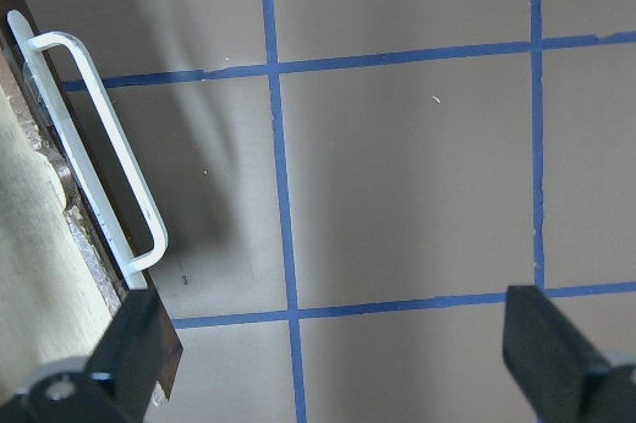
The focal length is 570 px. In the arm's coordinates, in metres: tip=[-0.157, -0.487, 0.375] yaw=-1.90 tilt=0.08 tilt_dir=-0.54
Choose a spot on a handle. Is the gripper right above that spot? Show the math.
Handle: pixel (33, 45)
Going straight down, the gripper lands at: (305, 151)
Error right in the image ≈ -0.175 m
Error up in the image ≈ 0.088 m
Image right, in the arm's axes = (cos(yaw), sin(yaw)) = (cos(-1.90), sin(-1.90)) = (-0.323, -0.946)
Image up, in the arm's axes = (-sin(yaw), cos(yaw)) = (0.946, -0.323)
Move = error right · image right + error up · image up = -0.175 · (-0.323, -0.946) + 0.088 · (0.946, -0.323) = (0.140, 0.137) m
New position = tip + move = (-0.157, -0.487) + (0.140, 0.137) = (-0.017, -0.350) m
Length of the move = √(0.140² + 0.137²) = 0.196 m
Lined up (within 0.02 m)? 0.196 ≥ 0.02, so no
